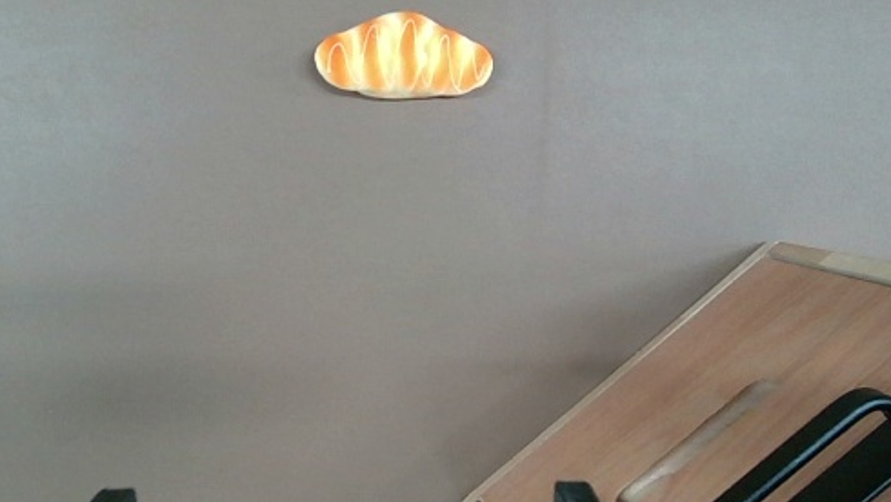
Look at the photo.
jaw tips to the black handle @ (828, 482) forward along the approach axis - 0.15 m
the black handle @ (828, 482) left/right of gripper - right
